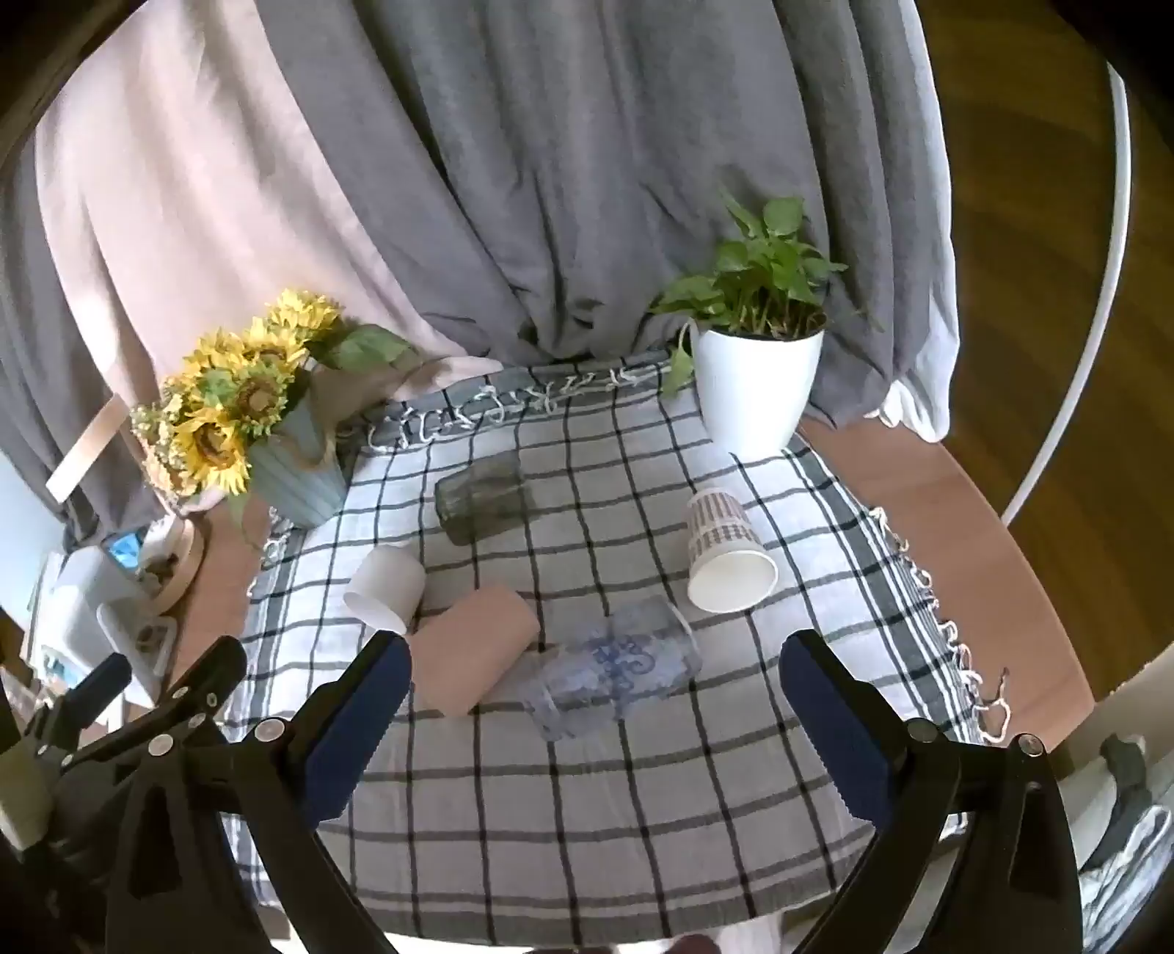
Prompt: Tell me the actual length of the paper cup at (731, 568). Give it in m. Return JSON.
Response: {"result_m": 0.101}

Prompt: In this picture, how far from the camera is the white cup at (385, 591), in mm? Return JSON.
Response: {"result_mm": 359}

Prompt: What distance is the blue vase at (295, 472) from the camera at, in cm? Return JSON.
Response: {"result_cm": 44.3}

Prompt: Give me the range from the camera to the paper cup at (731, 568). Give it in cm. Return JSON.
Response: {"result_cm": 33.5}

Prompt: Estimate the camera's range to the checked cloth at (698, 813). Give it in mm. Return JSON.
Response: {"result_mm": 258}

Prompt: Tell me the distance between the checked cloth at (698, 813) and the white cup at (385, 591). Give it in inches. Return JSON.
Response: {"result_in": 12.1}

